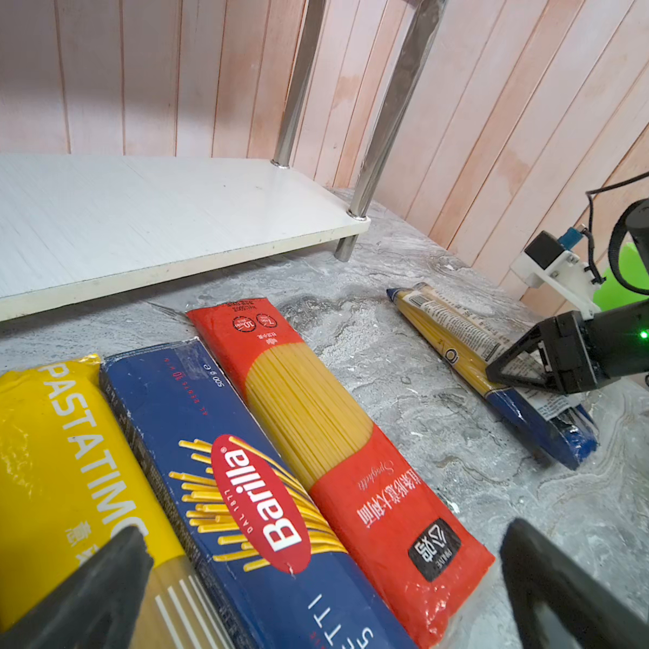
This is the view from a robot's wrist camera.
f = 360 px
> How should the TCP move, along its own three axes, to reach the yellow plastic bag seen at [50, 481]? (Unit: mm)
You'd move 135 mm left, 55 mm down and 73 mm forward.
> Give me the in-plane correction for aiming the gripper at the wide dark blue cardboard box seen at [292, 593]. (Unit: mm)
Shift 14 mm left and 95 mm down.
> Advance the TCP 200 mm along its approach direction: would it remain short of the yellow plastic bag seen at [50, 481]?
Nope
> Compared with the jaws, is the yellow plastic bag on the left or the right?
I'm going with left.
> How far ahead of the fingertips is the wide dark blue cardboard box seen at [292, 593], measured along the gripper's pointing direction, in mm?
44 mm in the pointing direction.
